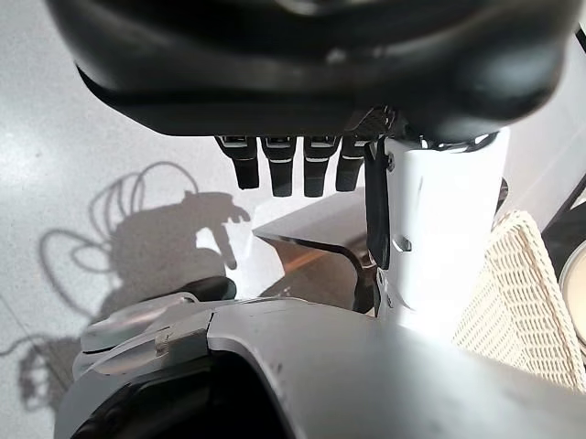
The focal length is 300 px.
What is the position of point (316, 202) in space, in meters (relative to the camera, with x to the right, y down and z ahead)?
(0.039, -0.027, 0.661)

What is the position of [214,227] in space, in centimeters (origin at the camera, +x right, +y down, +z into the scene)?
(-16.4, 2.5, 57.8)

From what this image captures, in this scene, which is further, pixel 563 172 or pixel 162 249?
pixel 563 172

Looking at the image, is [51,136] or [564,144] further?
[564,144]

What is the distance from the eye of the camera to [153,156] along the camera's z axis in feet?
1.812

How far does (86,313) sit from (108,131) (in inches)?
12.45

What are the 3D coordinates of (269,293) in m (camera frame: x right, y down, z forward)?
(-0.060, 0.160, 0.604)

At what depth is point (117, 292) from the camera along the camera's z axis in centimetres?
51.2

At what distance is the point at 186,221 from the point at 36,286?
9.73 inches

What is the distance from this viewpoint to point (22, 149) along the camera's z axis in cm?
48.3

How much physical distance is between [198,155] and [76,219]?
23.1 cm

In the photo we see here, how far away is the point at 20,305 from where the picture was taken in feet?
1.526

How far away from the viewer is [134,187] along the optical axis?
1.758ft

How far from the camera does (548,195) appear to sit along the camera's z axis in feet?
2.884

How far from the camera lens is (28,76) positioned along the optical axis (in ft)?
1.619

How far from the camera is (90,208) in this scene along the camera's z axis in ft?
1.670

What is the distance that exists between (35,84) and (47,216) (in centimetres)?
22.4

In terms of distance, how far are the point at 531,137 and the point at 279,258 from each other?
84.0 centimetres

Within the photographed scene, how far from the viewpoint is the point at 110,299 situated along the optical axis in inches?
19.98

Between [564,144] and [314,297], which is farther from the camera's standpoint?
[564,144]

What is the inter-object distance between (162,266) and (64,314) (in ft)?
0.528
